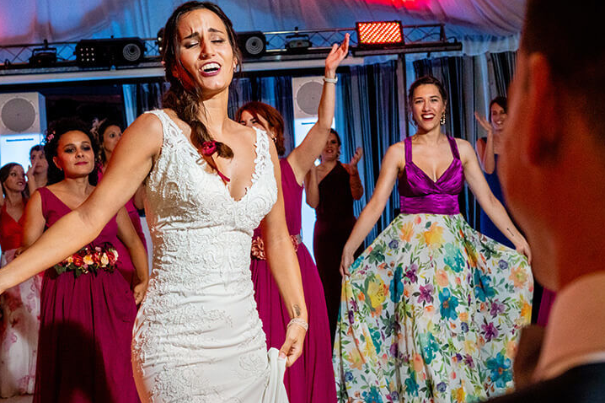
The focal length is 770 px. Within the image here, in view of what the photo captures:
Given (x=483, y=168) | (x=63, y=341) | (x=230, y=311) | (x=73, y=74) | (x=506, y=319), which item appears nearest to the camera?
(x=230, y=311)

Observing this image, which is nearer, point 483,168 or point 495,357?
point 495,357

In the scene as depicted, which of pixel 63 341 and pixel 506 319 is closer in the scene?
pixel 63 341

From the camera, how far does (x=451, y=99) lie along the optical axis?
10674 millimetres

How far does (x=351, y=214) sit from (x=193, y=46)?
4.25 meters

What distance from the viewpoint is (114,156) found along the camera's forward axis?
6.85ft

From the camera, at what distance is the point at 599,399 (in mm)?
439

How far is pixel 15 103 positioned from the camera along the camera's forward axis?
33.5 ft

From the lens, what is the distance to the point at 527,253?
4.30 m

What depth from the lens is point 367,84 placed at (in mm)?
11079

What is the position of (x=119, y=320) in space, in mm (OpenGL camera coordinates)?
(-910, -592, -3810)

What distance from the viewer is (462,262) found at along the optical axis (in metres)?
4.23

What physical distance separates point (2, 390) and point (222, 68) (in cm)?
446

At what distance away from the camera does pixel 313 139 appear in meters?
3.88

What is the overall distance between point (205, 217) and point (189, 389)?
1.55 ft

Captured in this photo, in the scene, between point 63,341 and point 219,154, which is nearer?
point 219,154

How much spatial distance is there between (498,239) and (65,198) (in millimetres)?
3280

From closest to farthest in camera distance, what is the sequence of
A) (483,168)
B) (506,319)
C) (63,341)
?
(63,341) < (506,319) < (483,168)

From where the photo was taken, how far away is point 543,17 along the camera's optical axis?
0.53m

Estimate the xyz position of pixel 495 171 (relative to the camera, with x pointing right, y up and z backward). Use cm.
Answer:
(150, 23, -602)

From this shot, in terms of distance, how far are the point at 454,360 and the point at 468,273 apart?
1.58 ft

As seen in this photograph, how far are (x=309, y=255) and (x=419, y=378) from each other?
2.95 feet

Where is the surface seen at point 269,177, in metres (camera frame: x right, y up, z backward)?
(-0.10, 0.07, -2.31)
